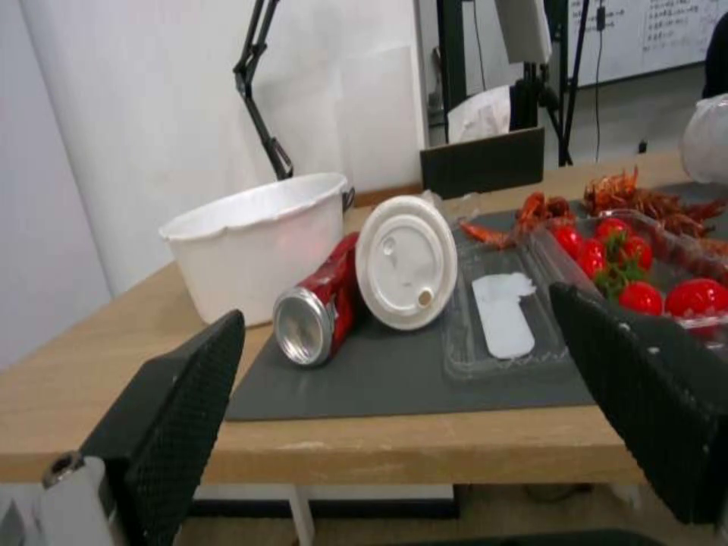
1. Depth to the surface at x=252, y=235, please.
365 mm
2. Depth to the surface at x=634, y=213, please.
378 mm
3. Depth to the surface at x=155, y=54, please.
868 mm
